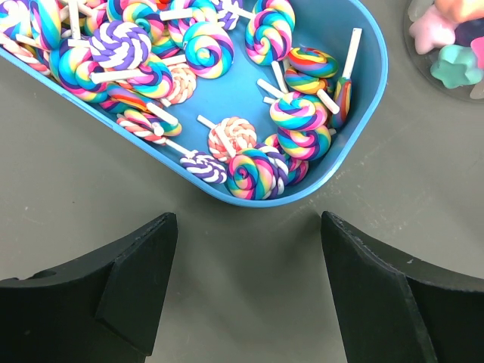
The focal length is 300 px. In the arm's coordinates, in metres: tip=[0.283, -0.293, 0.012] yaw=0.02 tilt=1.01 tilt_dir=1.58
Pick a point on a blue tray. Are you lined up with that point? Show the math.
Blue tray: at (325, 22)
Going straight down, the gripper lands at: (247, 220)
Offset right in the image ≈ 0.045 m
Offset up in the image ≈ 0.112 m
Image right, in the arm's axes = (cos(yaw), sin(yaw)) = (cos(0.02), sin(0.02)) = (1.000, 0.020)
Image up, in the arm's axes = (-sin(yaw), cos(yaw)) = (-0.020, 1.000)
Move = offset right × image right + offset up × image up = 0.045 × (1.000, 0.020) + 0.112 × (-0.020, 1.000) = (0.043, 0.113) m
New position = tip + move = (0.283, -0.293) + (0.043, 0.113) = (0.326, -0.180) m
Length of the move = √(0.043² + 0.113²) = 0.121 m
Lined up (within 0.02 m)? 0.121 ≥ 0.02, so no
